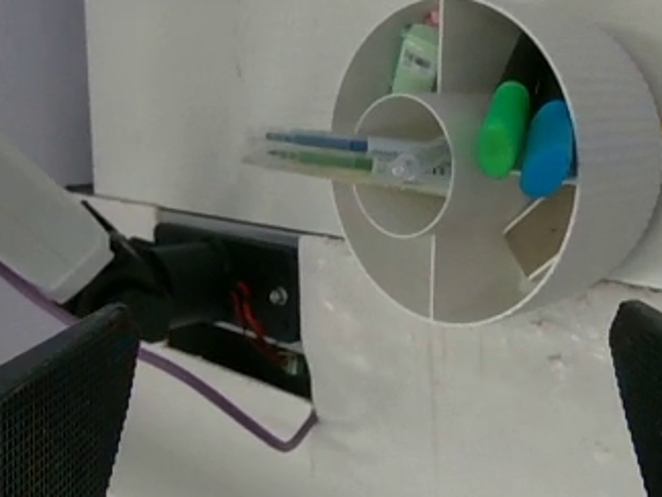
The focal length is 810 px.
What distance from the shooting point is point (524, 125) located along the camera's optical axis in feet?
1.024

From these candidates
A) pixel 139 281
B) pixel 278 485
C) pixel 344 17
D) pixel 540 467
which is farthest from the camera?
pixel 278 485

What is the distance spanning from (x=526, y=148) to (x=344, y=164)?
80 mm

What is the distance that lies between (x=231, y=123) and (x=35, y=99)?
304 millimetres

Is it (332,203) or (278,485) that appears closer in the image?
(332,203)

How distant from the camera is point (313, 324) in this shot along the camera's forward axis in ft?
1.909

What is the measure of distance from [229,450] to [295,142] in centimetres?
41.3

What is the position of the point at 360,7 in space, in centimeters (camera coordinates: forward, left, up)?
(51.4, -1.9, 15.6)

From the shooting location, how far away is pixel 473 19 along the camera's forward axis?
0.352m

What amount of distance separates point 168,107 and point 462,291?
1.358 feet

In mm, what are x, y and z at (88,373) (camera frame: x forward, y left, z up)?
(132, 38, -20)

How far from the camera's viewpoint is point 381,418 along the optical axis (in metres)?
0.543

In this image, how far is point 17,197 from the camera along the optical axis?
48.4 centimetres

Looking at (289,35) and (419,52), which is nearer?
(419,52)

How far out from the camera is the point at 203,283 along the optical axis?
619 mm

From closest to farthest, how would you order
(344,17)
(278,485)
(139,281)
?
(344,17) → (139,281) → (278,485)

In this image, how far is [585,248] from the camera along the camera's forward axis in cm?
32.6

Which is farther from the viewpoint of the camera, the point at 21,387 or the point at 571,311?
the point at 571,311

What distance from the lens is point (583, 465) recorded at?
16.70 inches

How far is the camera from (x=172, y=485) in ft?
2.533

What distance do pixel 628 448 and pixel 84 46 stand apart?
694mm

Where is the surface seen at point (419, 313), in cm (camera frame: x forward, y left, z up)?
(37.9, -4.2, -3.0)

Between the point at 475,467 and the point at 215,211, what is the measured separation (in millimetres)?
306
